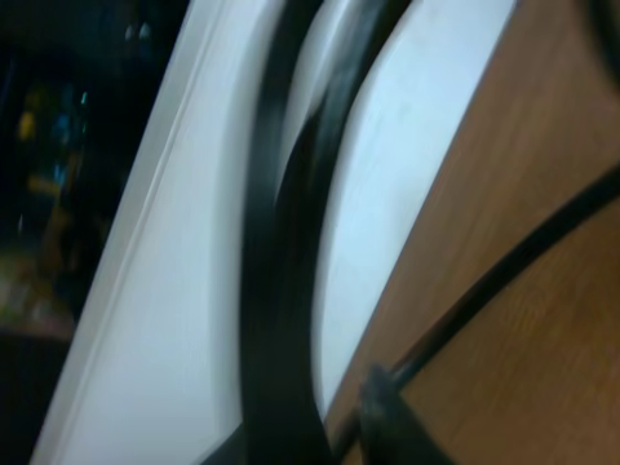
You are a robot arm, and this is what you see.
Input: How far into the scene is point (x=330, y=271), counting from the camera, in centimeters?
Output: 62.4cm
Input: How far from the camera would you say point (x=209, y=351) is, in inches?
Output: 23.3in
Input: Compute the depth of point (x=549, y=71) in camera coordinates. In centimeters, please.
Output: 50.4cm
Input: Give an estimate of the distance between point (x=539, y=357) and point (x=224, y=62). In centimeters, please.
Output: 46.5cm
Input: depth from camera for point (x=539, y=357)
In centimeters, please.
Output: 41.4cm
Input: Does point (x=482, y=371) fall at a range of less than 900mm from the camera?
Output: yes
